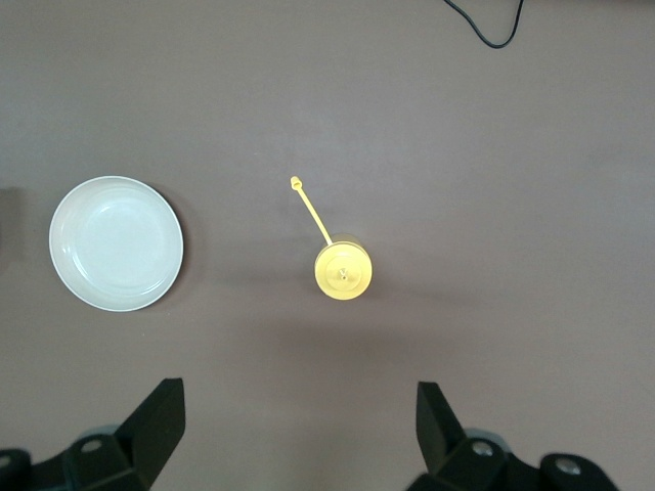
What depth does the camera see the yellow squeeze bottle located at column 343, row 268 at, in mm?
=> ~419mm.
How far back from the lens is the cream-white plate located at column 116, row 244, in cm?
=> ~59.1cm.
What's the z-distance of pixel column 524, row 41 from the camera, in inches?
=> ~21.8in.
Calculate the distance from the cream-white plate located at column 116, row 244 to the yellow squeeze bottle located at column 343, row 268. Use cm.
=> ~37.8cm.
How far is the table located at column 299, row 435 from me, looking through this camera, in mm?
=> ~619mm.
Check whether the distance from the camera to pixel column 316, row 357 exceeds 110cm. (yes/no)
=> No.
